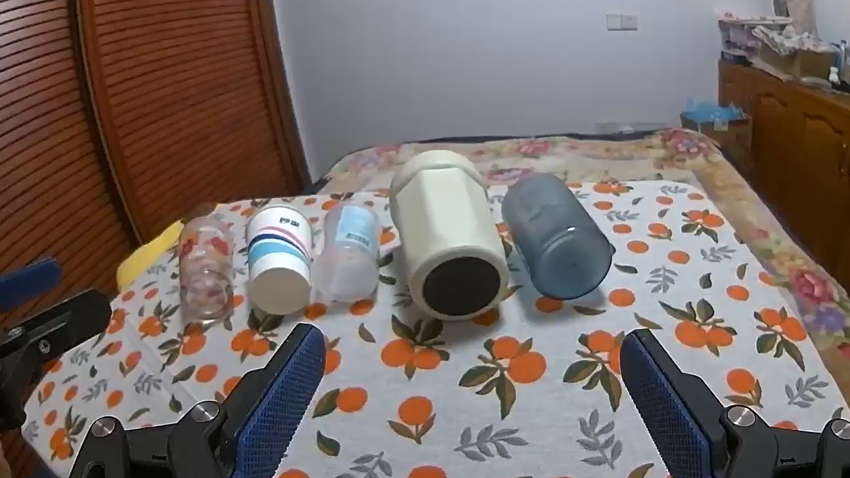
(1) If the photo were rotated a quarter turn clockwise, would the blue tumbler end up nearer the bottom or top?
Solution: Bottom
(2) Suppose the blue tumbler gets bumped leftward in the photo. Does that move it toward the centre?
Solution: Yes
